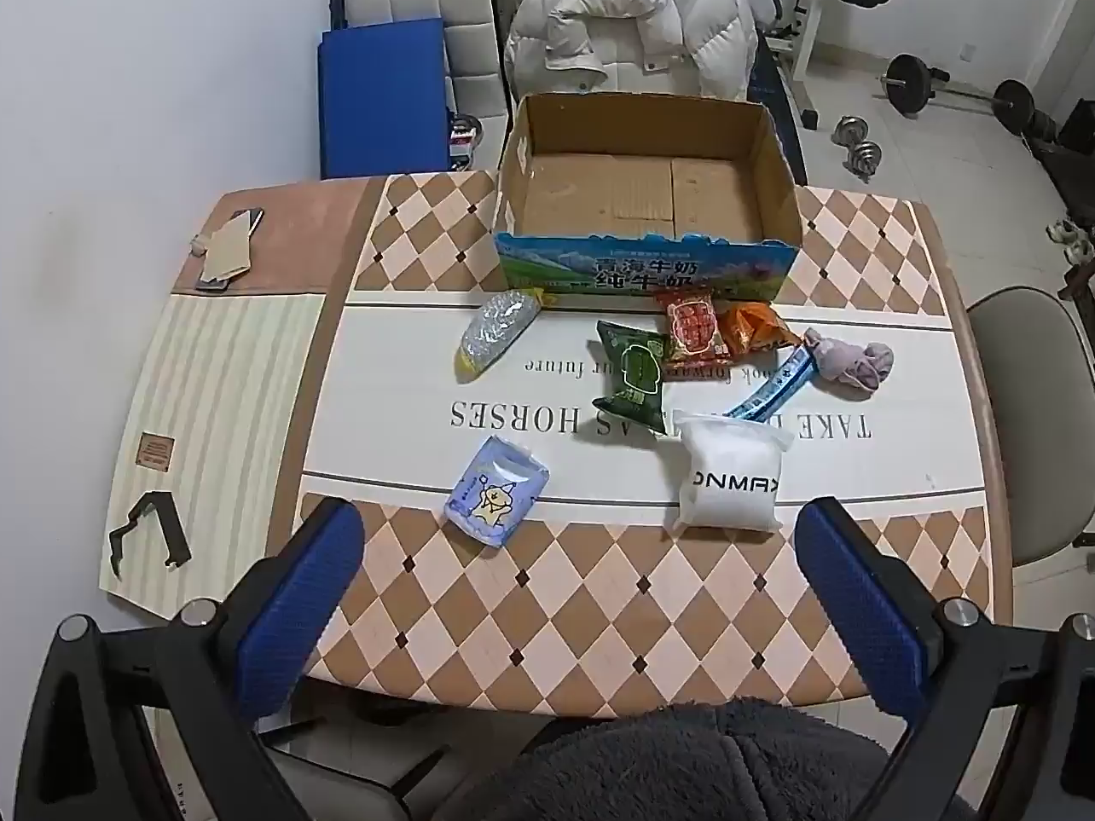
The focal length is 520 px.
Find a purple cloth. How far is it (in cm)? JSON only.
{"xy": [853, 361], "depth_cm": 48.2}
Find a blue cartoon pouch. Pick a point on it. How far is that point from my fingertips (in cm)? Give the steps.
Where the fingertips would meet: pixel (578, 483), depth: about 13.1 cm
Blue cartoon pouch: pixel (496, 490), depth: about 44.3 cm
Forward = object depth - fingertip depth = 44.3 - 13.1 = 31.2 cm
Right of the fingertips: about -7.3 cm
Down from the fingertips: about 9.1 cm
Total distance = sqrt(forward^2 + right^2 + down^2) = sqrt(31.2^2 + (-7.3)^2 + 9.1^2) = 33.3 cm
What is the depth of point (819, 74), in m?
1.839
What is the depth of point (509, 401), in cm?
51.3
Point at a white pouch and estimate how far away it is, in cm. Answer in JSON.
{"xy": [729, 484], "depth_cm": 41.7}
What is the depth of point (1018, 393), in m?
0.464
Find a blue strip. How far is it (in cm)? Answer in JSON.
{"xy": [776, 389], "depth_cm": 48.8}
